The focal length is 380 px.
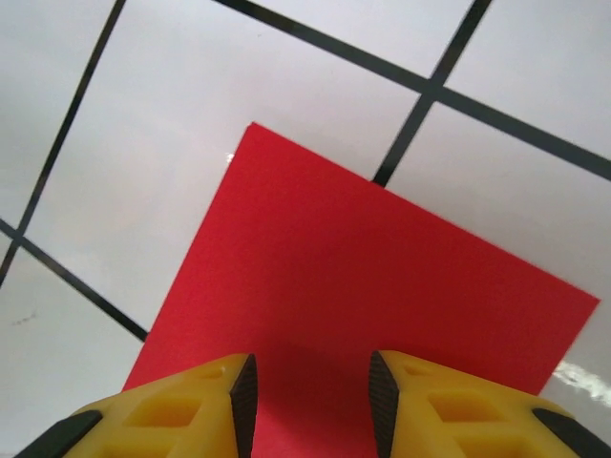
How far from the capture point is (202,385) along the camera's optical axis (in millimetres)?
73

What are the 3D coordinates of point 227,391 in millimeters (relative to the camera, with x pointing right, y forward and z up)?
(-15, 71, -30)

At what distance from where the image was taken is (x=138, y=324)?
4.56 inches

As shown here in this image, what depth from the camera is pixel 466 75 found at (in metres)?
0.09

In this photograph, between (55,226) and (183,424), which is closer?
(183,424)

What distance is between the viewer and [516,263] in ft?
0.28

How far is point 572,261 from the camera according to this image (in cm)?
8.4

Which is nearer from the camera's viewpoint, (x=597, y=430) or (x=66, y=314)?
(x=597, y=430)

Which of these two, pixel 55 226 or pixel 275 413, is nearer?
pixel 275 413

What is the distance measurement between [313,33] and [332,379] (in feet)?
0.30

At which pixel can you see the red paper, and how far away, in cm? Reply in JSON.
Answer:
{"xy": [363, 267], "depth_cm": 9.6}

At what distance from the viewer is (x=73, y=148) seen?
4.83 inches

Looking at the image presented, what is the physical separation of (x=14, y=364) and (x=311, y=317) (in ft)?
0.36

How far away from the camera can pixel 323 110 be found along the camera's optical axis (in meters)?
0.10

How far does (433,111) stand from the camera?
0.302 feet

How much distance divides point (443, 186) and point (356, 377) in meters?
0.05

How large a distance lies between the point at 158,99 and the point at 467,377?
110 millimetres

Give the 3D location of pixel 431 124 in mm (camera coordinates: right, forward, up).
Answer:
(31, 92, 27)
